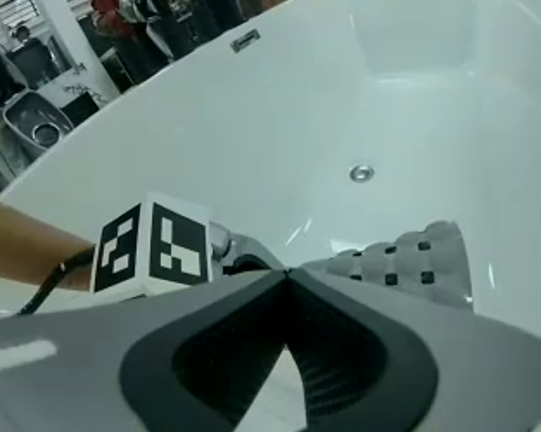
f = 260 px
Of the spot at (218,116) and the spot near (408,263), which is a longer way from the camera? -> The spot at (218,116).
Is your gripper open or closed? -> It looks closed, with the tips of its two fingers meeting.
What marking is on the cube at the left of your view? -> It has black-and-white square marker patterns on its faces.
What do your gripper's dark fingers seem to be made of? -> They seem to be made of a flexible rubber or plastic.
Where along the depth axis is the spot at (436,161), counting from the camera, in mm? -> 590 mm.
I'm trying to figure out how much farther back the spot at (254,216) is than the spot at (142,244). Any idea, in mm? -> 458 mm.
